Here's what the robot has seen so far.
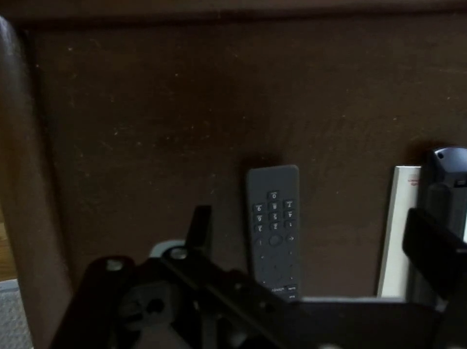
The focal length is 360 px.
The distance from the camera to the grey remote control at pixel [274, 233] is 308 millimeters.
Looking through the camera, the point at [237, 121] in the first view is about 307 millimeters away.
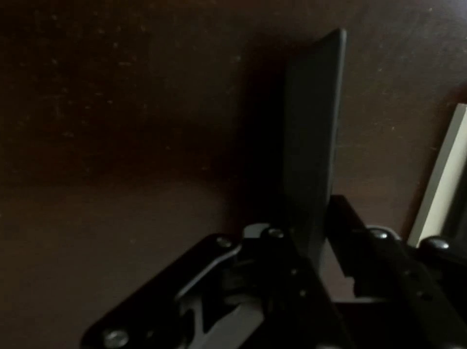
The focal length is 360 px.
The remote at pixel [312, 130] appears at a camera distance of 148 millimeters.
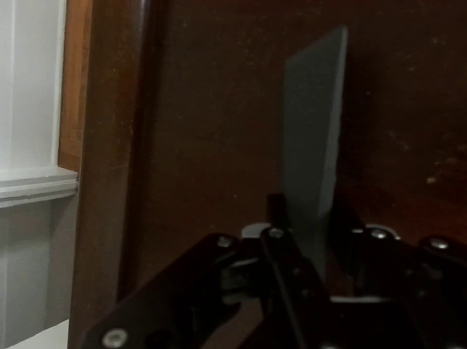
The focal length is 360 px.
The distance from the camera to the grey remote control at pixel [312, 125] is 142 millimeters.
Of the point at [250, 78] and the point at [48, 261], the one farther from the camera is the point at [48, 261].
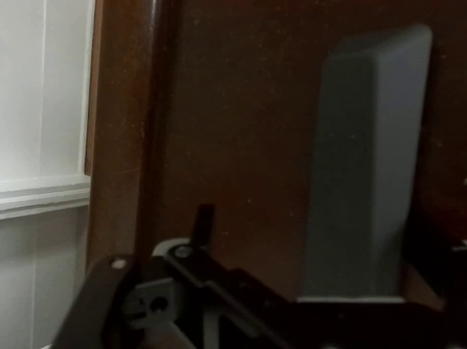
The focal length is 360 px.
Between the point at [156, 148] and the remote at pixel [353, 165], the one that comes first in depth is the remote at pixel [353, 165].
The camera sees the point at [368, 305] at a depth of 93 millimeters.
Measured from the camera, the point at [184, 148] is 243 millimeters away.
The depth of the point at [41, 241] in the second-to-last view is 1504 millimeters.
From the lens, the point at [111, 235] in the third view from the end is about 171 millimeters away.
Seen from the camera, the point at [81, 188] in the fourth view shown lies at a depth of 1441 millimeters.
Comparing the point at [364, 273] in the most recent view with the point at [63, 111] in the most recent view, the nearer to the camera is the point at [364, 273] in the most recent view.
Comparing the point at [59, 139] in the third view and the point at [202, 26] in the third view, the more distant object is the point at [59, 139] in the third view.
